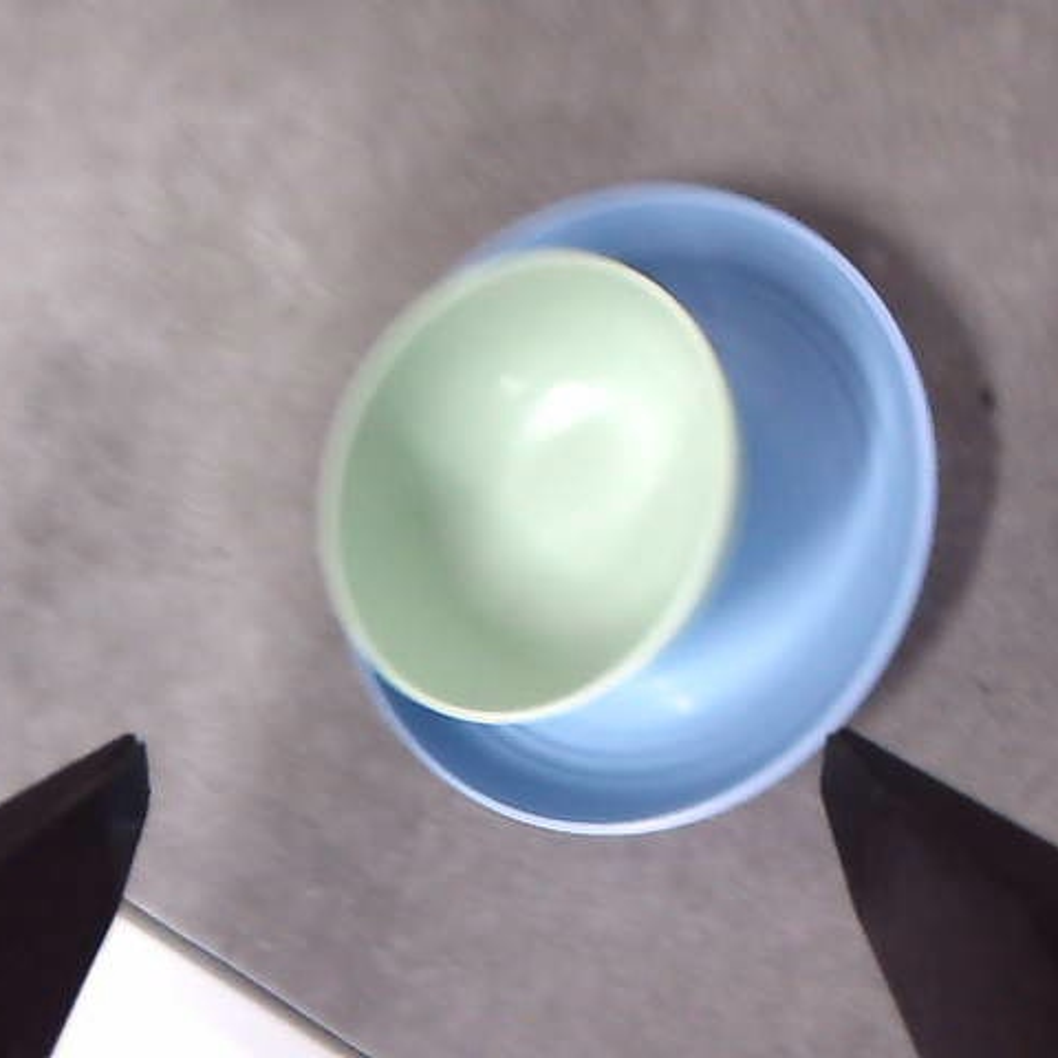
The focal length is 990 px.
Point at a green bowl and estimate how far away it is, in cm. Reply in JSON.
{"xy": [532, 463], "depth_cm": 34.1}
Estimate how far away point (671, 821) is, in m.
0.274
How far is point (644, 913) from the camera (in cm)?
30.1
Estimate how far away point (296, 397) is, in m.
0.415
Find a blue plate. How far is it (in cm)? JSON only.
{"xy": [801, 627], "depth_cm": 28.8}
